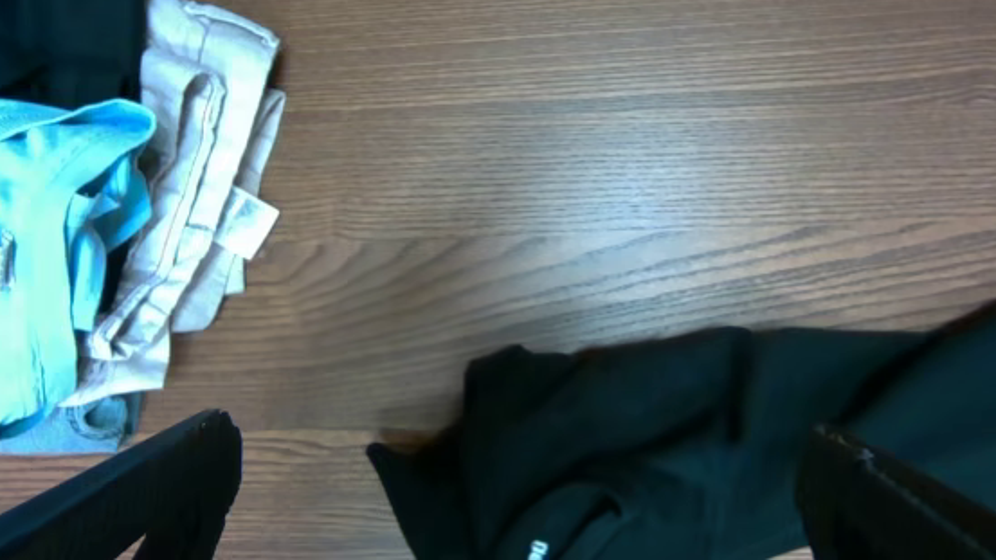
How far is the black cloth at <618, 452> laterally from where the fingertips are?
About 6.1 centimeters right.
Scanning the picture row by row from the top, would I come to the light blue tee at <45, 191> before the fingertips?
Yes.
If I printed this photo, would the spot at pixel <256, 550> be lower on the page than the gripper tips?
Yes.
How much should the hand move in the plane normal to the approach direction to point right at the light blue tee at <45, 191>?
The gripper should go 20.8 centimeters left and 2.1 centimeters down.
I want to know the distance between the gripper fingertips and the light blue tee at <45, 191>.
26.6 centimeters away.
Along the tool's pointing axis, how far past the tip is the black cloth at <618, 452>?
It's 20.2 centimeters.
